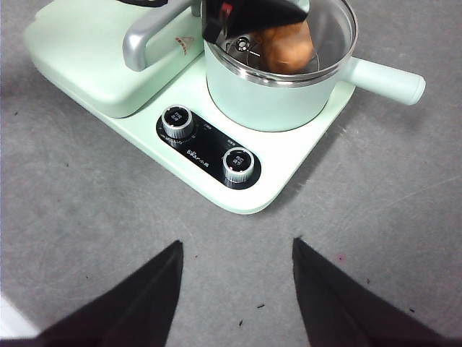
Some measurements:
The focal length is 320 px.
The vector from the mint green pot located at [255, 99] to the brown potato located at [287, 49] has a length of 6.2 cm.
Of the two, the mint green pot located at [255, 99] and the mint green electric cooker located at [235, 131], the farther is the mint green electric cooker.
